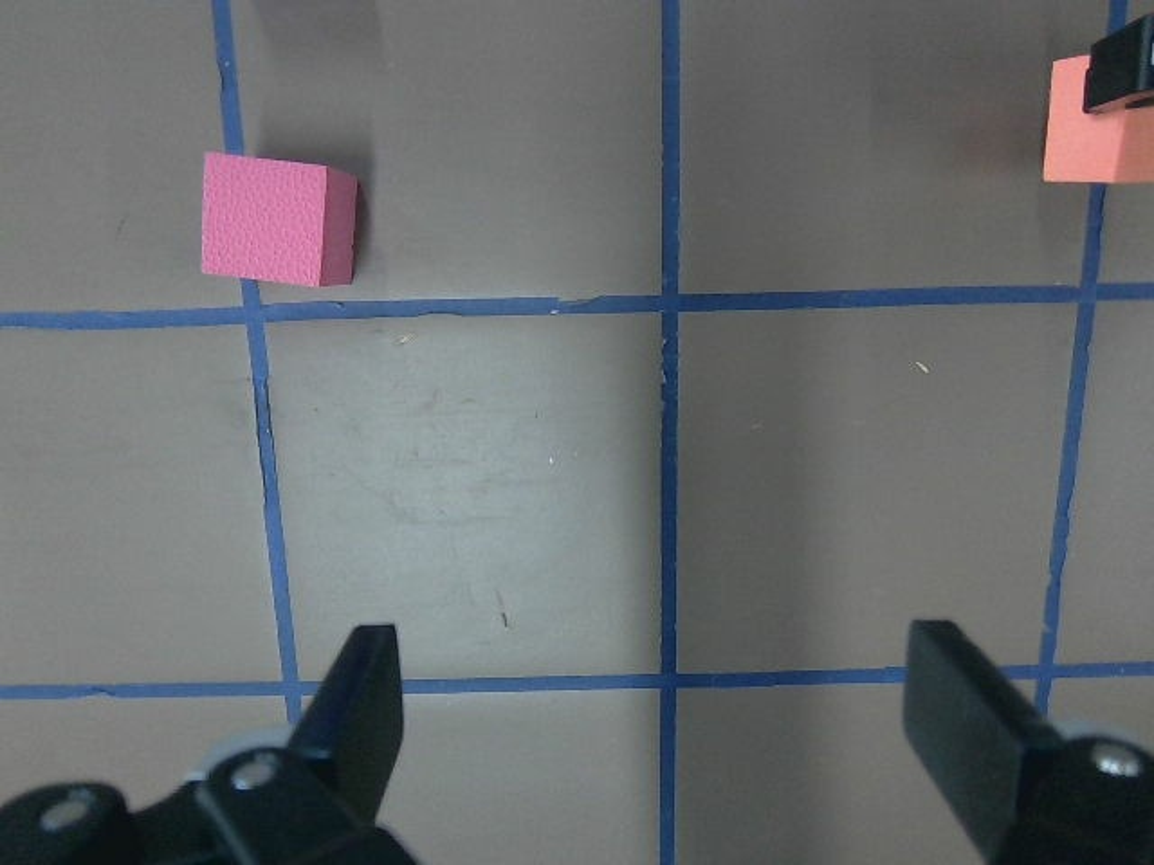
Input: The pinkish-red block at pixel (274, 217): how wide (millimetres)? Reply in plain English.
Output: That'd be about 80 millimeters.
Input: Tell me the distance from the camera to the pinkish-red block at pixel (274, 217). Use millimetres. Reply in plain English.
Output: 418 millimeters or so.
